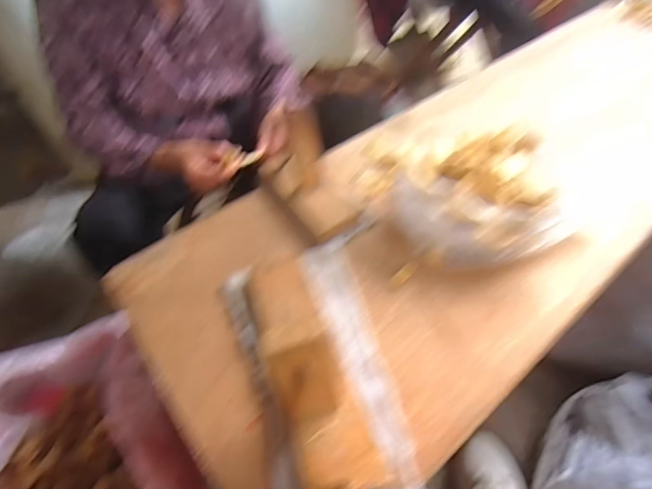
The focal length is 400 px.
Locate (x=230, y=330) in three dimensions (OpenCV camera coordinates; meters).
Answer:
(-0.098, 0.089, 0.416)

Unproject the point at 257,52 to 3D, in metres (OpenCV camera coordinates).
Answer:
(-0.139, -0.393, 0.817)

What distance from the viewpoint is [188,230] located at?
20.93 inches

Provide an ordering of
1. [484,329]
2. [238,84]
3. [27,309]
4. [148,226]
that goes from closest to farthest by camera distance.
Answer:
[484,329] → [148,226] → [238,84] → [27,309]

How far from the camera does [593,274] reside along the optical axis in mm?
422

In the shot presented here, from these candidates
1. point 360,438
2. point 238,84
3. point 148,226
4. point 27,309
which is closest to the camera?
point 360,438

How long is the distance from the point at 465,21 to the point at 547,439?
1.421 metres

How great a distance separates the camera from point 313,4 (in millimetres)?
1581

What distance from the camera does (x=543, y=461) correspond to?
68.6 centimetres

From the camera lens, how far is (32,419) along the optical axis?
51.5 centimetres

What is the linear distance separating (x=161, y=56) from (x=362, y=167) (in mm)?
420

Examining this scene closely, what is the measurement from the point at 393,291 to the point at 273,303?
0.413 ft

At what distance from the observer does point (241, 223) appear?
1.717ft

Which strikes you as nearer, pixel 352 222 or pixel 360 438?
pixel 360 438

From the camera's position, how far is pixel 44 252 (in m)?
0.984

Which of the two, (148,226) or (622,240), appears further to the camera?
(148,226)

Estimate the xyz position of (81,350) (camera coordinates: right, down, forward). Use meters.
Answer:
(-0.300, 0.131, 0.498)

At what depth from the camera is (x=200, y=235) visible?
20.51 inches

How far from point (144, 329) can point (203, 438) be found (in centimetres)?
13.9

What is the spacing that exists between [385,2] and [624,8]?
32.69 inches

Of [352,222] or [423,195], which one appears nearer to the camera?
[423,195]

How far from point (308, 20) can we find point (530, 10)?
0.860 m

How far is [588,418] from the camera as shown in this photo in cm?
66.4
